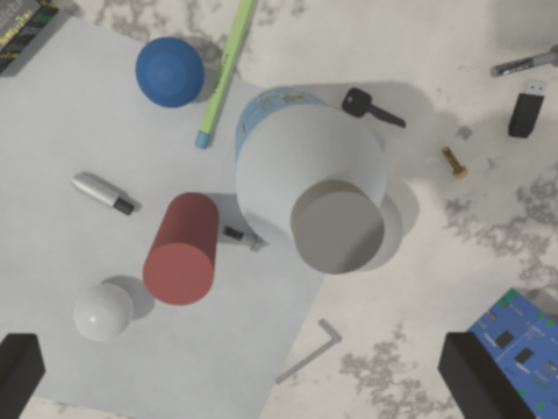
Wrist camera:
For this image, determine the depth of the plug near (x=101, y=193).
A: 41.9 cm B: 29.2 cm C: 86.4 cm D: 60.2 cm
B
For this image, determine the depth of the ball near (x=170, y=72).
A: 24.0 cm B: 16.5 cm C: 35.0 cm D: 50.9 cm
A
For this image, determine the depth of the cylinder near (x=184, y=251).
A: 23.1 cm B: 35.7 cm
A
